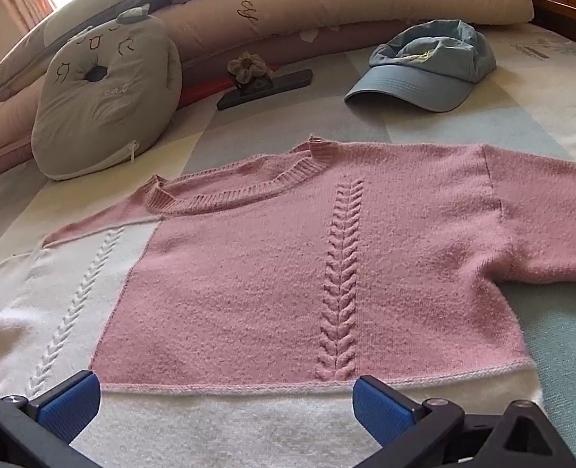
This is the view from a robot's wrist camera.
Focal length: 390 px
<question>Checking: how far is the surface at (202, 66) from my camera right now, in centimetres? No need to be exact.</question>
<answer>71 cm</answer>
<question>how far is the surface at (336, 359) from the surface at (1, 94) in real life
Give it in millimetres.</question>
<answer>1137 mm</answer>
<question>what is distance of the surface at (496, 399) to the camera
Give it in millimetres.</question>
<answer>154 mm</answer>
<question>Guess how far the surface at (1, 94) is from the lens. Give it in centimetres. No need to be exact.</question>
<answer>85 cm</answer>
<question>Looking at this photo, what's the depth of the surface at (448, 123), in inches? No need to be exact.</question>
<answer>15 in</answer>
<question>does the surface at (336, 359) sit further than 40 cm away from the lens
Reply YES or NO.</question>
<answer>NO</answer>
